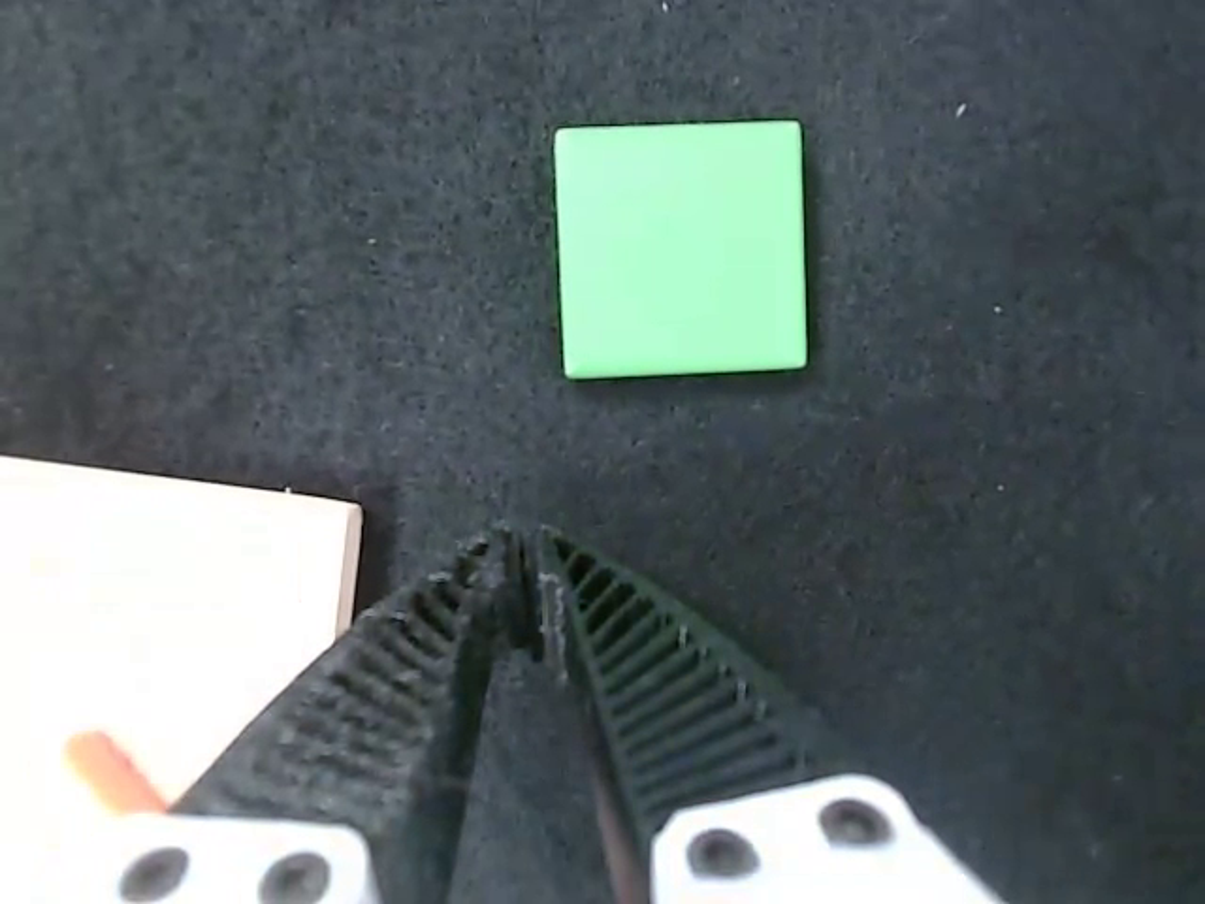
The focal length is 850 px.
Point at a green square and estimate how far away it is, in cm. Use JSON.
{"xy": [678, 249], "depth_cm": 12.5}
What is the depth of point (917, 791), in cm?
13.8
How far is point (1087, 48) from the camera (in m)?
0.134
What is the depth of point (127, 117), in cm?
13.2
